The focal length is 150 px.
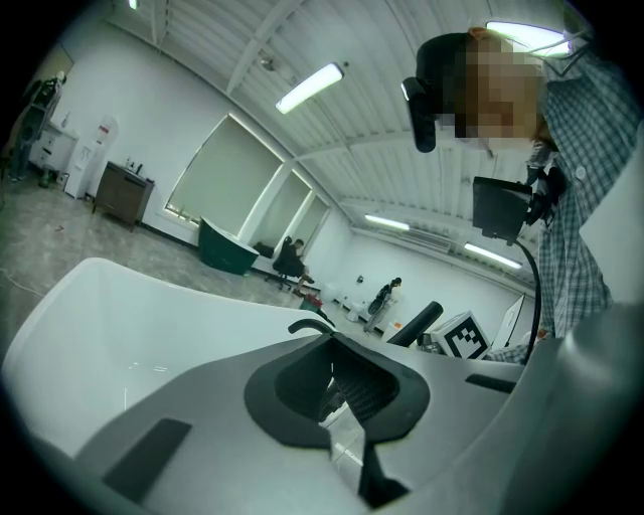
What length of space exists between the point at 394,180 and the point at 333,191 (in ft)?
6.013

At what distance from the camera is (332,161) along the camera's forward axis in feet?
9.877

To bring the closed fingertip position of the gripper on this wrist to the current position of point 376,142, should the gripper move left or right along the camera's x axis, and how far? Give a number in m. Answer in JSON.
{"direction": "right", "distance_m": 0.691}

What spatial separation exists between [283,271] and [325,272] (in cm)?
198.5

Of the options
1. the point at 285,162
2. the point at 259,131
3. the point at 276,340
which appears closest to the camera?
the point at 276,340

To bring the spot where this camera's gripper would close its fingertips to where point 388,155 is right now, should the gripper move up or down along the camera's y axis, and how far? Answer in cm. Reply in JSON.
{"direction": "up", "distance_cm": 173.9}

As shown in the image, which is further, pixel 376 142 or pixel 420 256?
pixel 420 256

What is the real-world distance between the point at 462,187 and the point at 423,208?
3.659 feet

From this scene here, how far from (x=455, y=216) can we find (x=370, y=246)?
2767 millimetres

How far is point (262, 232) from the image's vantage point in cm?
350.9

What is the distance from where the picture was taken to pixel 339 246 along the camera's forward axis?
524.7cm

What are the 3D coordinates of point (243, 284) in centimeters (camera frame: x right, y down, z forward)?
(-151.5, 49.9, 250.6)

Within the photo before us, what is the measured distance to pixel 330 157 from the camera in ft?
9.545

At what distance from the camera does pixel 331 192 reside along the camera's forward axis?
4030 mm

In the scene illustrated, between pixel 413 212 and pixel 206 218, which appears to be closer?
pixel 206 218

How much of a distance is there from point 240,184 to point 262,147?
97.0cm

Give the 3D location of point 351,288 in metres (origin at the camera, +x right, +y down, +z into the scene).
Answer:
(0.798, 1.047, 4.907)

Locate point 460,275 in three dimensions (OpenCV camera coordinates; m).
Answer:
(3.553, 0.501, 3.299)

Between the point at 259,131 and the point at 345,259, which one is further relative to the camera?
the point at 345,259

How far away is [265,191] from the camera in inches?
127.21

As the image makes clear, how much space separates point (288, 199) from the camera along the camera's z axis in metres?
3.664

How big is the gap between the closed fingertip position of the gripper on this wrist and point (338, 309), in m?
4.664

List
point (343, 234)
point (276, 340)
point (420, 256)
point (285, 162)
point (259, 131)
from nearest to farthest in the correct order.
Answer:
point (276, 340) → point (259, 131) → point (285, 162) → point (420, 256) → point (343, 234)

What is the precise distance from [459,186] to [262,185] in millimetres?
3880

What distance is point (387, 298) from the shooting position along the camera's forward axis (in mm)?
3711

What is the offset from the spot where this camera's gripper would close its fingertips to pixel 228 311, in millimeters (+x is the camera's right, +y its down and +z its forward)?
(-574, 263, 649)

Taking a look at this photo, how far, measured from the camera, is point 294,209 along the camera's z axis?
3.860 meters
